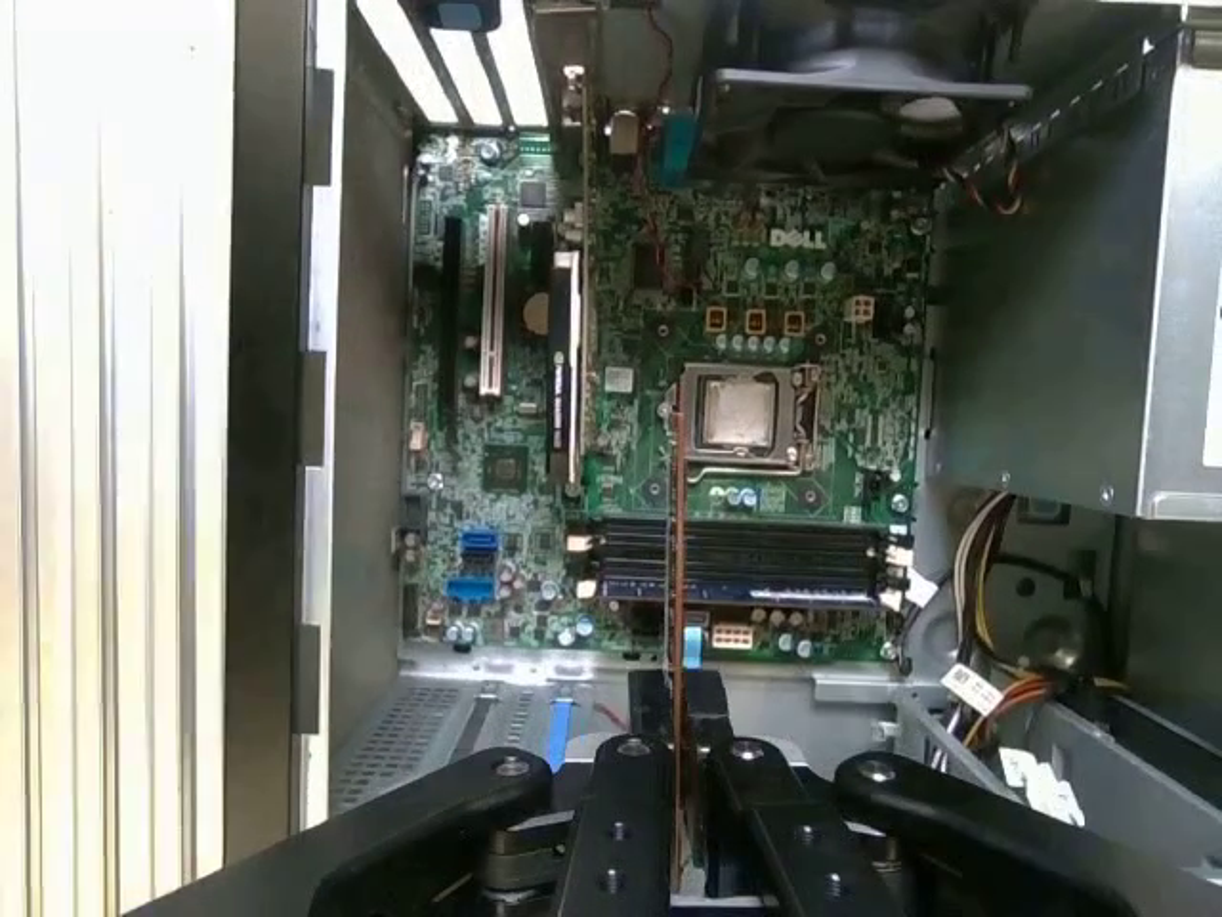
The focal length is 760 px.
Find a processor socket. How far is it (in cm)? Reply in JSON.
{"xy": [739, 405], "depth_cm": 35.6}
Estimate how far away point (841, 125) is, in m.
0.248
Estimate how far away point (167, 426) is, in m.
0.206
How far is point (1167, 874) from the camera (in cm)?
8.0
